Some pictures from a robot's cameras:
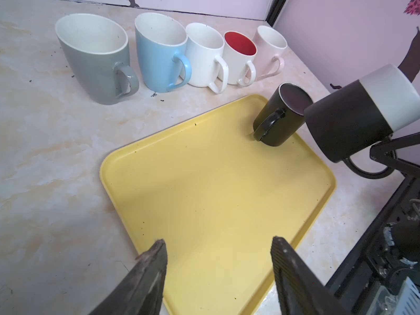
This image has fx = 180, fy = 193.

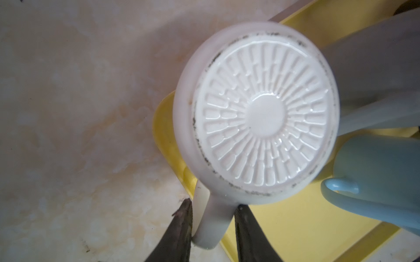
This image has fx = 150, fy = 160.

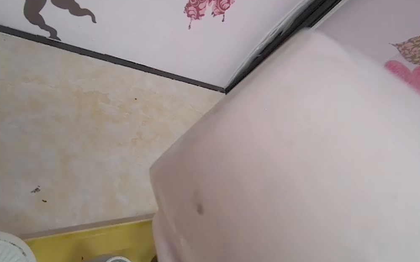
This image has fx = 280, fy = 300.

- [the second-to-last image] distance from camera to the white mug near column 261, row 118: 7.5 centimetres
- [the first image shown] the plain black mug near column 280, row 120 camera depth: 30.4 centimetres
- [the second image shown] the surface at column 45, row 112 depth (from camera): 13.7 centimetres
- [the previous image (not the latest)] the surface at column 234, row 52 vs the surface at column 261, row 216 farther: The surface at column 261, row 216
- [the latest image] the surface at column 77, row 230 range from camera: 38.9 centimetres
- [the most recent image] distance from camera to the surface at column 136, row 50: 69.8 centimetres
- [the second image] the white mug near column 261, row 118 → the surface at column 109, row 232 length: 18.3 centimetres
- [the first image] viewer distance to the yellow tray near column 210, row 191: 28.9 centimetres
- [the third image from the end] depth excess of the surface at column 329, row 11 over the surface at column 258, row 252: 31.2 centimetres
